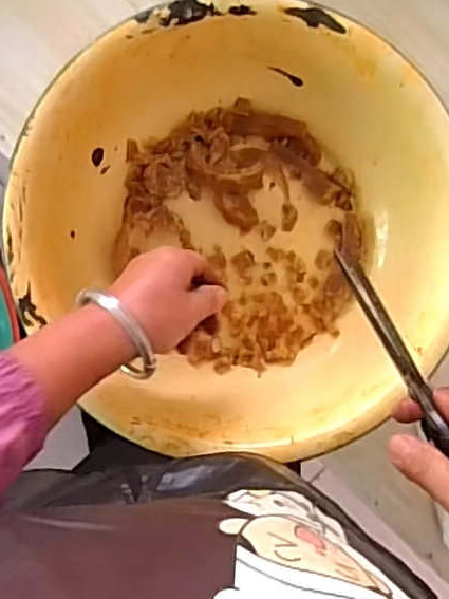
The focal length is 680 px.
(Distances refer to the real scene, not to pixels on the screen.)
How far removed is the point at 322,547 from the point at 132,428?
21.5 cm

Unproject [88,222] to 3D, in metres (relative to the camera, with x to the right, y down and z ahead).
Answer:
(-0.119, -0.068, 0.594)

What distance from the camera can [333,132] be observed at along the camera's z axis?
603 mm

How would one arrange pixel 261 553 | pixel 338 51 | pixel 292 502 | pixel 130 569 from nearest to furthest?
pixel 130 569 < pixel 261 553 < pixel 292 502 < pixel 338 51

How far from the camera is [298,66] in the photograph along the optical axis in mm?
566

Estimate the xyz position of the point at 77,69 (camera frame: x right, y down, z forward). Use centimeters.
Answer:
(-11.1, -17.4, 50.5)

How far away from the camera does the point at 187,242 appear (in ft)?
1.999

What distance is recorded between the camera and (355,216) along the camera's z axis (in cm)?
60.1

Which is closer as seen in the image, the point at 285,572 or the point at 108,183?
the point at 285,572

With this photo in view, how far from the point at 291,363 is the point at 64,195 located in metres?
0.240

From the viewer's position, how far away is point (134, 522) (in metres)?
0.296

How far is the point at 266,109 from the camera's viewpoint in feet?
1.991

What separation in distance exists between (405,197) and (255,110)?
15.6 cm

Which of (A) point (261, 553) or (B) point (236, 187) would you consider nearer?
(A) point (261, 553)

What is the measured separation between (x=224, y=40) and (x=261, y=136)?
10.1 centimetres

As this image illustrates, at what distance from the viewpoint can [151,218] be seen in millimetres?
591

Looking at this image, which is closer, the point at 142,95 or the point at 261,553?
the point at 261,553

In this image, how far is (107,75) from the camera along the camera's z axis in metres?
0.524

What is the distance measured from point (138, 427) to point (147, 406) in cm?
3.1

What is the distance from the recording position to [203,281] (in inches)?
20.61

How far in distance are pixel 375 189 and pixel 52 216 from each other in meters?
0.278

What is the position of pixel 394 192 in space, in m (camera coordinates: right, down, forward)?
(0.146, -0.092, 0.576)

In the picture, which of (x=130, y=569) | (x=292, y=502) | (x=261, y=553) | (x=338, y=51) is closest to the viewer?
(x=130, y=569)
